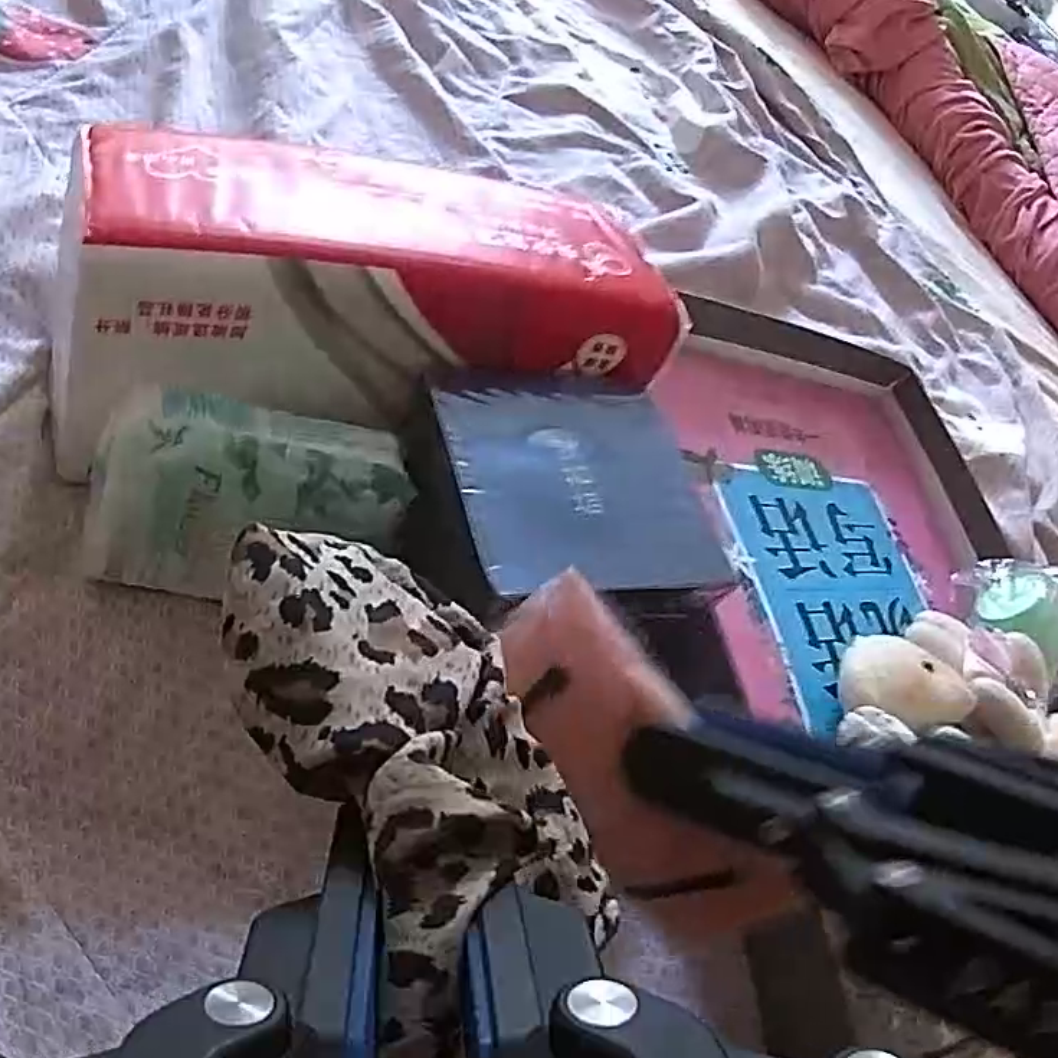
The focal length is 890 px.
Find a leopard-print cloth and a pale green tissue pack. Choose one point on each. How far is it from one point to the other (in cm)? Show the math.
Leopard-print cloth: at (373, 691), depth ≈ 11.3 cm
Pale green tissue pack: at (189, 464), depth ≈ 20.3 cm
Offset in the image plane ≈ 6.6 cm
Depth offset = 20.3 − 11.3 = 9.0 cm
Distance = √(offset in the image plane² + depth offset²) = √(6.6² + 9.0²) = 11.2 cm
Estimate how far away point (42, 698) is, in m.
0.204
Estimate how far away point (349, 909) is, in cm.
9.4
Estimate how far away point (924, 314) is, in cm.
53.4
